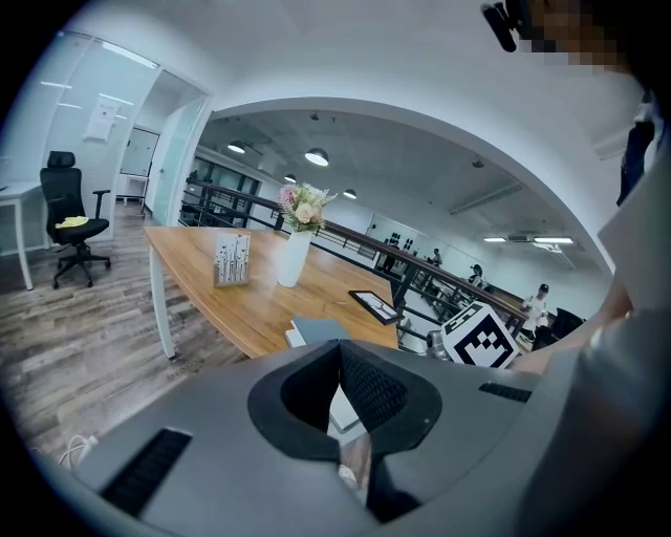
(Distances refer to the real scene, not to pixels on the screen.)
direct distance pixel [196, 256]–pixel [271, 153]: 19.9 ft
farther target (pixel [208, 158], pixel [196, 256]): Pixel [208, 158]
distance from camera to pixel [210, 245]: 1.7 ft
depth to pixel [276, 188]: 19.4 ft
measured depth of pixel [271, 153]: 15.2 ft
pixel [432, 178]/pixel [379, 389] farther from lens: Pixel [432, 178]
